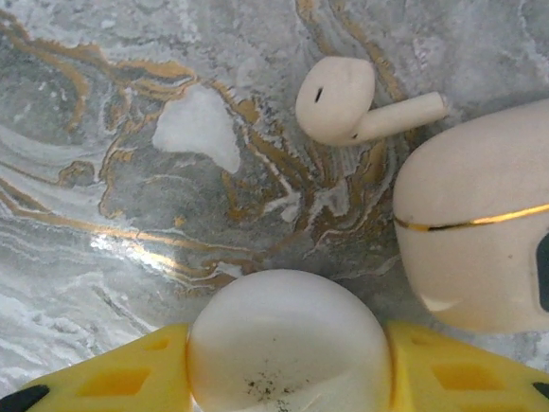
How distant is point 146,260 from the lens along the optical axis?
0.324ft

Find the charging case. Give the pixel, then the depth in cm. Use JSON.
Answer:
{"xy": [483, 233], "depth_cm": 6.4}

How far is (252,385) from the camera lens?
77 millimetres

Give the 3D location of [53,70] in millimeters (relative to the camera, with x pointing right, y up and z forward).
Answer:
(-51, 31, 86)

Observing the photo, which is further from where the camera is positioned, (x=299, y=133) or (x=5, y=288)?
(x=5, y=288)

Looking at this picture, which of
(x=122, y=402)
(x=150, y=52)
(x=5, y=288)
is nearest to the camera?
(x=122, y=402)

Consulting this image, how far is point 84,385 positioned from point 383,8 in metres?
0.093

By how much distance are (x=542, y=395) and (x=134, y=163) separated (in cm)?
9.3

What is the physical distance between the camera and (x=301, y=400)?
0.250 feet

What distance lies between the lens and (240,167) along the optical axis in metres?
0.089

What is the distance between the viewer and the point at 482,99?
7.9 cm

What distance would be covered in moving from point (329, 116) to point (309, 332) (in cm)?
4.3

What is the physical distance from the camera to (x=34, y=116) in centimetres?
9.0

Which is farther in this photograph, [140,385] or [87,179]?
[87,179]

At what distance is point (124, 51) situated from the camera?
84 millimetres

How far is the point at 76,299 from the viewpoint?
4.11 inches

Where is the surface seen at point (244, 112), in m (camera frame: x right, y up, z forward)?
(-0.007, 0.021, 0.085)

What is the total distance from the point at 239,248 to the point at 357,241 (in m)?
0.030
